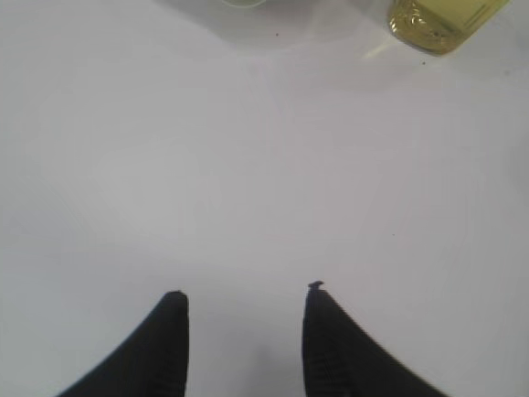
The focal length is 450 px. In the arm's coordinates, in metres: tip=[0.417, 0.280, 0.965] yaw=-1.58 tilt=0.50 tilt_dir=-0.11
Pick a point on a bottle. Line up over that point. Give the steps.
Bottle: pixel (436, 26)
Where the gripper would land: (225, 285)
Gap right in the picture: about 0.151 m
Gap up in the picture: about 0.188 m
Picture right, in the arm's axes = (cos(yaw), sin(yaw)) = (cos(-1.58), sin(-1.58)) = (-0.009, -1.000)
Picture up, in the arm's axes = (-sin(yaw), cos(yaw)) = (1.000, -0.009)
Move = gap right * picture right + gap up * picture up = 0.151 * (-0.009, -1.000) + 0.188 * (1.000, -0.009) = (0.187, -0.153) m
New position = tip + move = (0.417, 0.280) + (0.187, -0.153) = (0.604, 0.127) m
Length of the move = sqrt(0.187^2 + (-0.153)^2) = 0.242 m
Lined up before moving (within 0.02 m)? 0.242 >= 0.02, so no
